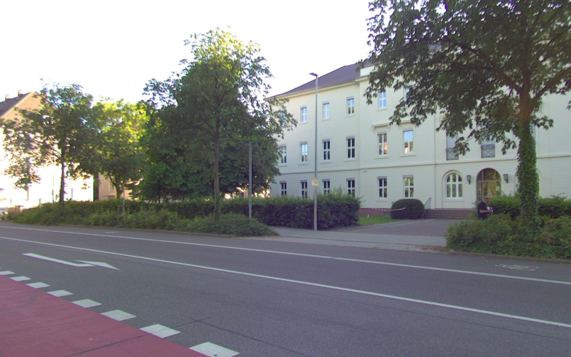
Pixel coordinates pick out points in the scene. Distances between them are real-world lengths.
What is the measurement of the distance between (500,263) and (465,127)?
447 centimetres

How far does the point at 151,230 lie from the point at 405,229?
14.3 meters

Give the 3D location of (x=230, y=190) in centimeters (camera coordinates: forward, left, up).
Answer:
(3331, 441, -99)

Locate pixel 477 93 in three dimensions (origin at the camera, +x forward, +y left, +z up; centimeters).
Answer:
(1117, -537, 229)

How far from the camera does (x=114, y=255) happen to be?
1148 cm

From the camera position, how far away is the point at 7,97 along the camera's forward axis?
64.3m

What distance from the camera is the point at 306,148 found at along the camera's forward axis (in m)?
43.9

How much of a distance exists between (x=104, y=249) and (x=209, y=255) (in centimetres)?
400

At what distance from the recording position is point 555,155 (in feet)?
90.4

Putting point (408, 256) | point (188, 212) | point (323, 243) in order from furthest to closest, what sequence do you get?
point (188, 212)
point (323, 243)
point (408, 256)

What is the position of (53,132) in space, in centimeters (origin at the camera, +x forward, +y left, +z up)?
(3027, 1672, 320)

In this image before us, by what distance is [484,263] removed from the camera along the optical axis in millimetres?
9913

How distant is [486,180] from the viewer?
111 ft

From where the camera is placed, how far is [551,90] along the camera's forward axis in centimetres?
1182

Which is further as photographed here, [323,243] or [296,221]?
[296,221]

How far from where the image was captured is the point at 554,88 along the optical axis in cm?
1172

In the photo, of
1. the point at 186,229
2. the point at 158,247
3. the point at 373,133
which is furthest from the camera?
the point at 373,133

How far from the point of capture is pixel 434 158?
3389cm

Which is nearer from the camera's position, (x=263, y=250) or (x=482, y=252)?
(x=482, y=252)

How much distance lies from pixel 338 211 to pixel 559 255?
13.7 m

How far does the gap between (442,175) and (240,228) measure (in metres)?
21.3

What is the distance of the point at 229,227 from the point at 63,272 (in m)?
10.6

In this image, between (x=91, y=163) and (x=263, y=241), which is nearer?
(x=263, y=241)
